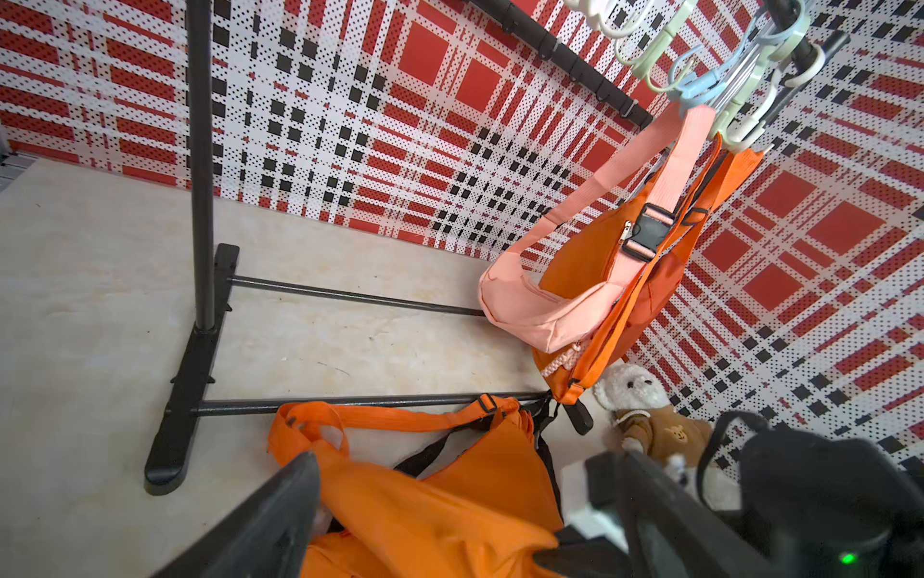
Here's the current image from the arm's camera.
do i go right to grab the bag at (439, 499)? No.
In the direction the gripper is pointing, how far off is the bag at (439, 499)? 9.5 cm.
